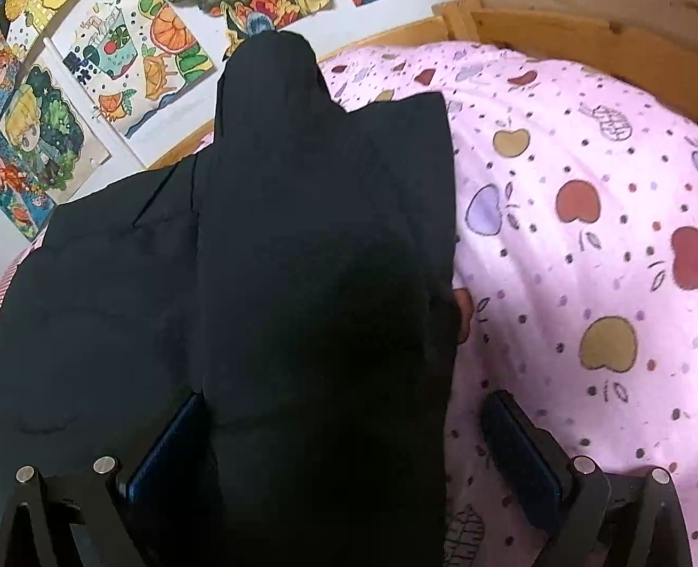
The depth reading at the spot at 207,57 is 0.474 m.
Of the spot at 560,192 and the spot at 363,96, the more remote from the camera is the spot at 363,96.
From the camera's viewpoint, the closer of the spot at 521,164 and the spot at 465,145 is the spot at 521,164.
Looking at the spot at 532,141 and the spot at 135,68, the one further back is the spot at 135,68.
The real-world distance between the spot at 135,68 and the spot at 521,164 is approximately 0.712 m.
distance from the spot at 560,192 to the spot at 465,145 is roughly 0.049 m
